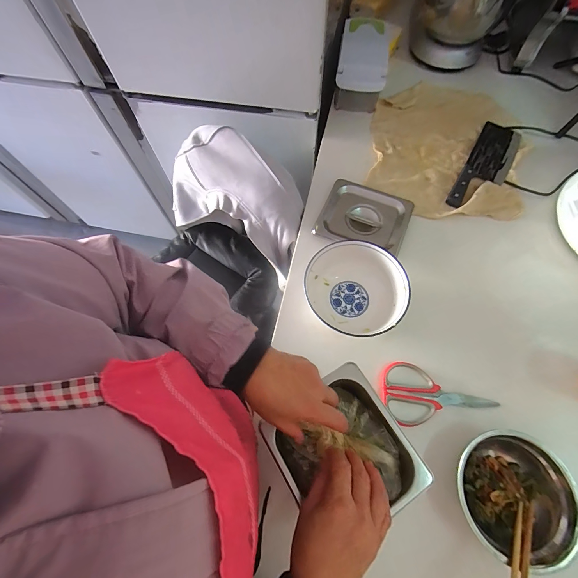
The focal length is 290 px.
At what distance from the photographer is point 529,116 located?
0.77 metres

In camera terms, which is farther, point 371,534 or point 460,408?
point 460,408

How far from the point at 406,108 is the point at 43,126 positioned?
3.379ft

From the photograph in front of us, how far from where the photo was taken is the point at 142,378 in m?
0.22

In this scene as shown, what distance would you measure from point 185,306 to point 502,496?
48.2 centimetres

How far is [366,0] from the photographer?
0.94 m

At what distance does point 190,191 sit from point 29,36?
0.51 metres

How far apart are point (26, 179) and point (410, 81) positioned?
1504mm

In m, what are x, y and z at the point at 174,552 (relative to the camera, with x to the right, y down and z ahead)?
(-0.057, 0.129, 0.143)

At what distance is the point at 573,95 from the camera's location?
2.582 feet

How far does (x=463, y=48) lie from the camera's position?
2.609 ft

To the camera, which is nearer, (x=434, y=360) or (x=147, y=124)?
(x=434, y=360)

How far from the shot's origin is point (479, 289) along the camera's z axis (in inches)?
22.24

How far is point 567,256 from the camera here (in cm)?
58.4

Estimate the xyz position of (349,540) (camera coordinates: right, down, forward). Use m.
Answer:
(0.057, 0.236, 0.273)

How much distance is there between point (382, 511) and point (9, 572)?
30.6cm

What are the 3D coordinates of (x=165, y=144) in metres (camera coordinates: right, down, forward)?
(-0.357, -0.420, 0.842)

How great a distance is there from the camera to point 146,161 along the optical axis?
3.040ft

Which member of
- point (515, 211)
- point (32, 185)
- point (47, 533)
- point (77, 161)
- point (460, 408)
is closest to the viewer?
point (47, 533)

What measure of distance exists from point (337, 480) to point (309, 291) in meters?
0.29

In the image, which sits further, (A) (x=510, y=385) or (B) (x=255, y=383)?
(A) (x=510, y=385)

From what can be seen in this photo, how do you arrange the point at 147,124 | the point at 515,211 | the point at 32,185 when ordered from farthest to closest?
1. the point at 32,185
2. the point at 147,124
3. the point at 515,211

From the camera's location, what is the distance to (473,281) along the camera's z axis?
571mm
